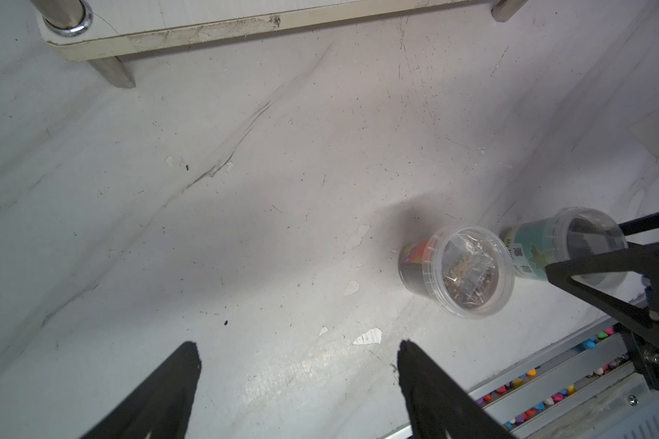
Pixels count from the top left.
Q1. Please report the distance between the fingertips and the teal seed container near (542, 247). Answer in centimeters.
A1. 26 centimetres.

